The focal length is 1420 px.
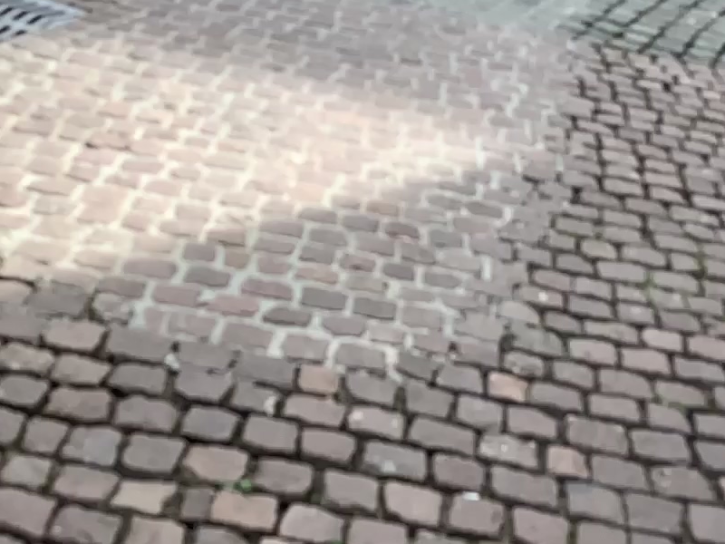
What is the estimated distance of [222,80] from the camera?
4099 millimetres

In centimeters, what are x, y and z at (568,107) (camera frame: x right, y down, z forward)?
(63, -51, 436)

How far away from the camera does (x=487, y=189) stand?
369 cm

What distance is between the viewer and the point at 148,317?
110 inches

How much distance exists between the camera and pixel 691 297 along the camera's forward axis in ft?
10.7

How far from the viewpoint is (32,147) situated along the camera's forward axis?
3451 mm

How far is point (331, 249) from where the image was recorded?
3.21 metres

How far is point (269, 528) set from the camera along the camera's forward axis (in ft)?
7.45

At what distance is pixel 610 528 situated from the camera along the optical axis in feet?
7.93

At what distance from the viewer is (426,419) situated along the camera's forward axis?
8.64 feet

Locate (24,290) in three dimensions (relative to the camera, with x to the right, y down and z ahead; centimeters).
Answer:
(-67, 4, 282)
